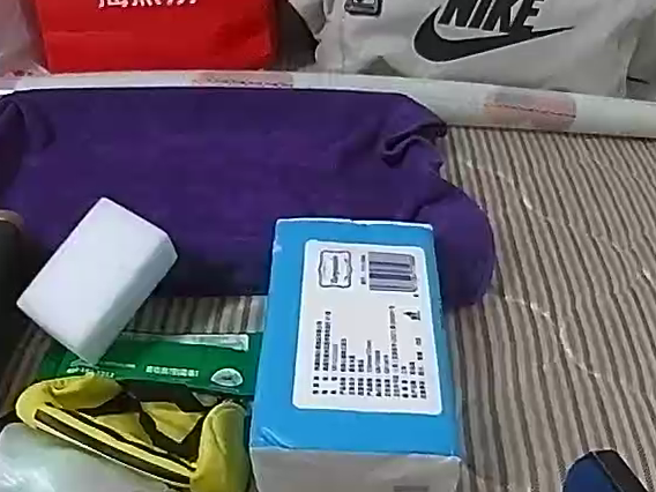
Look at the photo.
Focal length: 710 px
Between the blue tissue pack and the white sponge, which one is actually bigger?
The blue tissue pack.
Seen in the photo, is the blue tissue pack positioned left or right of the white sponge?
Right.
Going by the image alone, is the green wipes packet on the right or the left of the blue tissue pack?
Left.
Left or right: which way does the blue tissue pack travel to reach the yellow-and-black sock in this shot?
Left.
